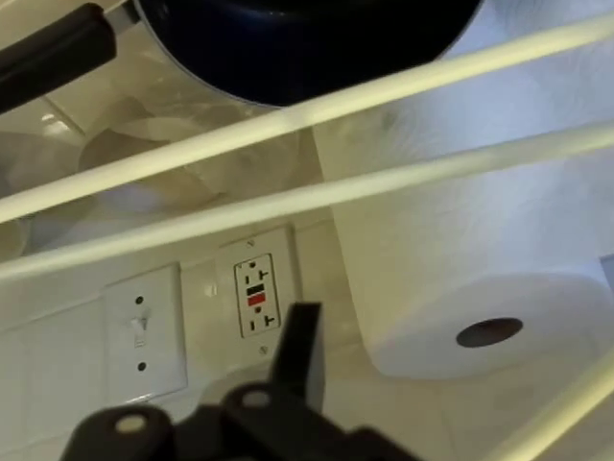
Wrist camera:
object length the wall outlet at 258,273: 11.0cm
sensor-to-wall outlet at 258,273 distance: 58.6cm
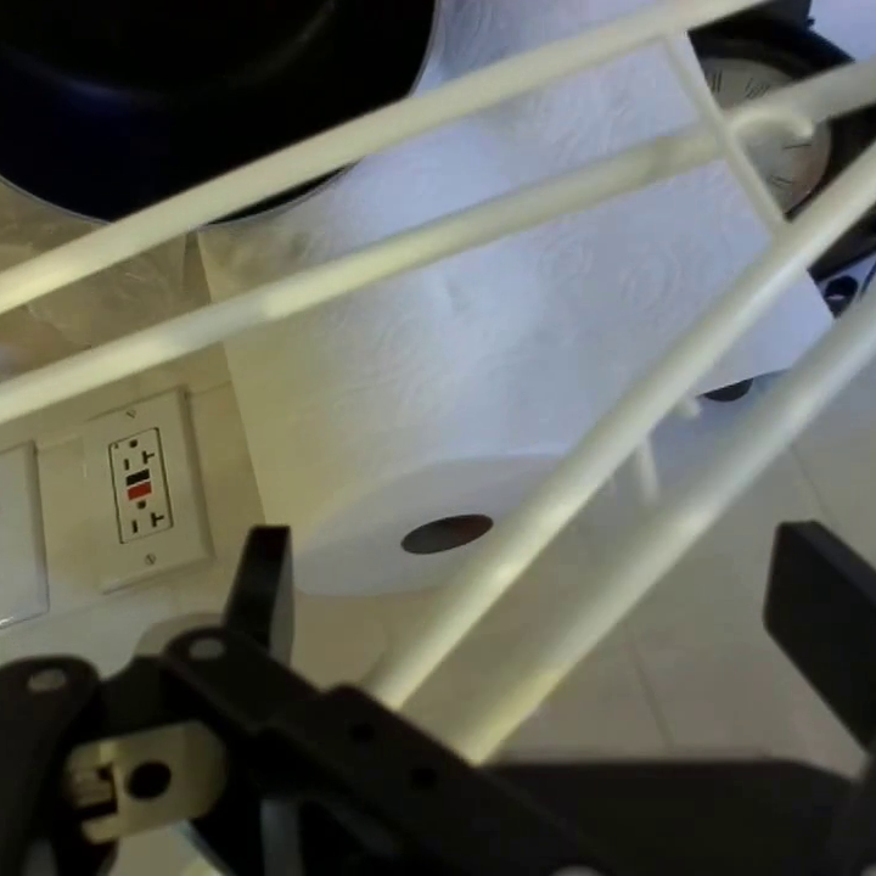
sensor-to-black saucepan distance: 40.4cm
